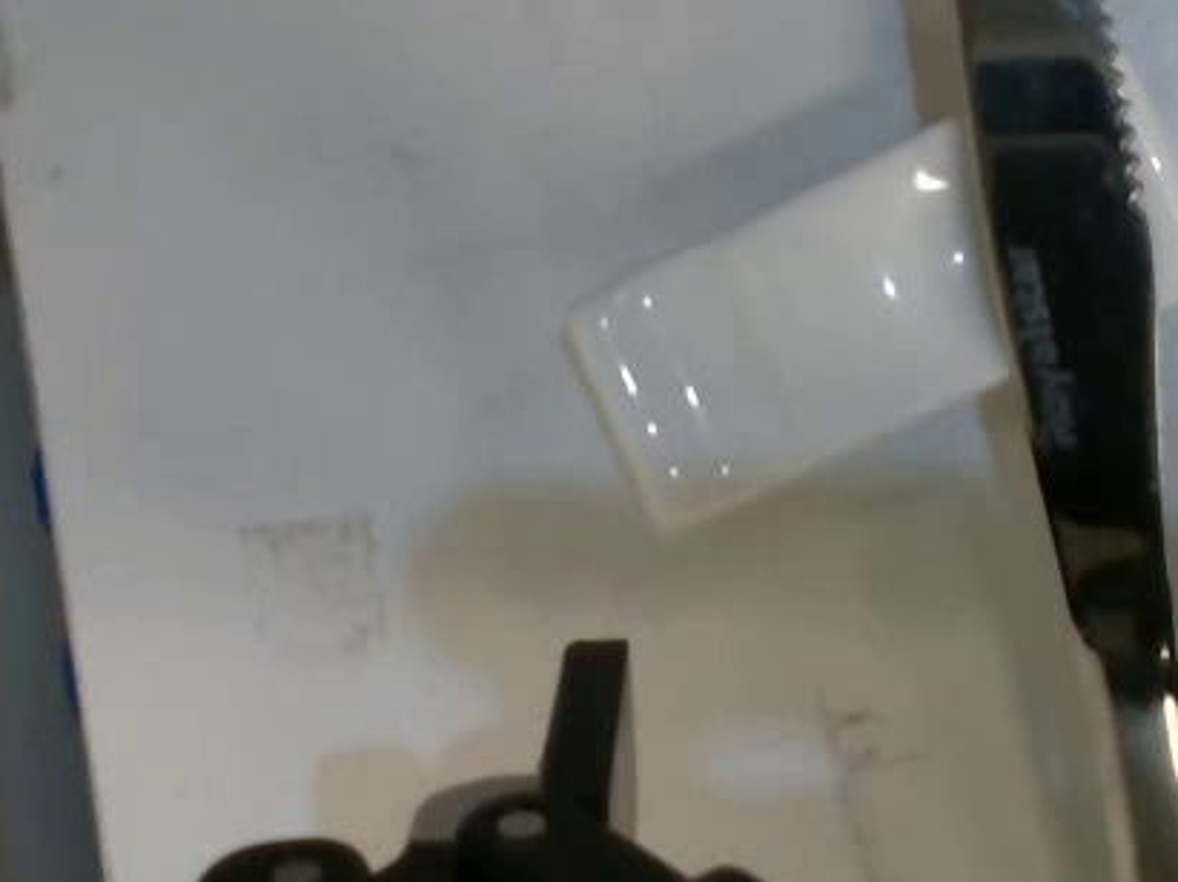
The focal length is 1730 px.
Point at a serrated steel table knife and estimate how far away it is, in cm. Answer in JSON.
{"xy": [1073, 256], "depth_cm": 20.1}
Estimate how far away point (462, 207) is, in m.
0.227
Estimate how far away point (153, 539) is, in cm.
23.9
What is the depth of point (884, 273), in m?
0.206
